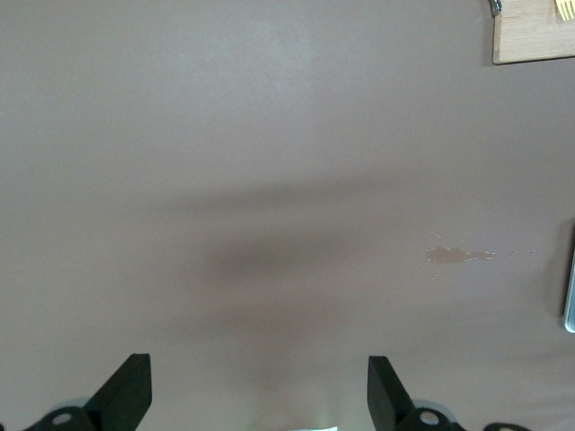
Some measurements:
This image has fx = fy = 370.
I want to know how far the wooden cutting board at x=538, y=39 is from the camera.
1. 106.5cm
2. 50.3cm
2
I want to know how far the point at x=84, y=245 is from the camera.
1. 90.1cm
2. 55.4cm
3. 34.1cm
2
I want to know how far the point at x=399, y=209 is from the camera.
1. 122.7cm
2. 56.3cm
2
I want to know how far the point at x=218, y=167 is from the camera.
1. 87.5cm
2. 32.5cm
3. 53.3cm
3
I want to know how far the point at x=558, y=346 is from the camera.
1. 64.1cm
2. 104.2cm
1
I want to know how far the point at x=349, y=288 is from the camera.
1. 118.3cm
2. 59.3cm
2
